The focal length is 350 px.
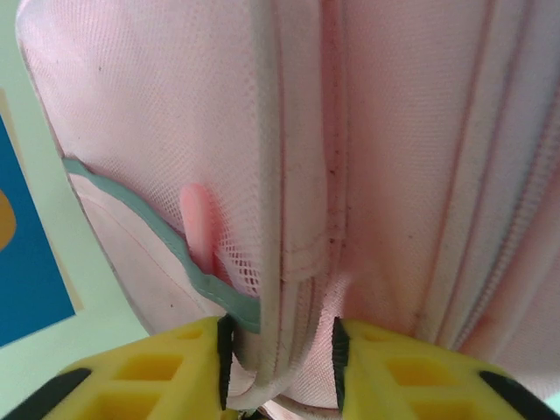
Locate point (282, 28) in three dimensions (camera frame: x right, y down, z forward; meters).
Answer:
(0.001, -0.034, 0.064)

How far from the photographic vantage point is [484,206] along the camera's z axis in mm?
66

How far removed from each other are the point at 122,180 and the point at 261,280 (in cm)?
9.8

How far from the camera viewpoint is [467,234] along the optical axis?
0.224 ft

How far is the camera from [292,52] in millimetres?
67

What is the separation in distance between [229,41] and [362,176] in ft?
0.135

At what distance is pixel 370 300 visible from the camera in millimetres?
86

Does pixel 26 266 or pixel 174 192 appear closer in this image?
pixel 174 192

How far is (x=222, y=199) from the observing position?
0.094 metres

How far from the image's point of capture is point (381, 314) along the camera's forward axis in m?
0.085

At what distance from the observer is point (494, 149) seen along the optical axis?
61mm

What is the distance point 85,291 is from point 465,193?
709mm

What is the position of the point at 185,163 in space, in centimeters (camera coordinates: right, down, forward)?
(-2.8, -1.4, 10.5)

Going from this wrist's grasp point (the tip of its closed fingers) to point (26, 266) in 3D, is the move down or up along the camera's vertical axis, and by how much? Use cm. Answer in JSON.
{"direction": "down", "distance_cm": 6.2}

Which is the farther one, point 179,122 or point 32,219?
point 32,219

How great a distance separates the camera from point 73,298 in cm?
62.2

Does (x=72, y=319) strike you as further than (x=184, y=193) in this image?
Yes

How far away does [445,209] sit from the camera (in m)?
0.069

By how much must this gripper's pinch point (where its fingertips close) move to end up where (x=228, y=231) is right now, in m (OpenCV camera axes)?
(-0.015, -0.028, 0.000)

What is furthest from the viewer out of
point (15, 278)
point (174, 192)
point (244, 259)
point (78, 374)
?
point (15, 278)

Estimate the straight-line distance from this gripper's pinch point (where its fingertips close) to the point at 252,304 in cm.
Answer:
1.5

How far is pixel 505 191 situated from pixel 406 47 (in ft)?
0.107

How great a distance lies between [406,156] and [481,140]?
0.55 inches

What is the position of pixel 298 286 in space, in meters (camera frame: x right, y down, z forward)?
(0.005, 0.018, 0.082)

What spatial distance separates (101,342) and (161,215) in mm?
652

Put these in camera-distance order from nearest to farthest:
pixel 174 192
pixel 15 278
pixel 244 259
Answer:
pixel 244 259, pixel 174 192, pixel 15 278

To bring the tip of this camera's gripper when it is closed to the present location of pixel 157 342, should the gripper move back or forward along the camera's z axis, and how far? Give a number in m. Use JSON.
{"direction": "back", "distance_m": 0.020}
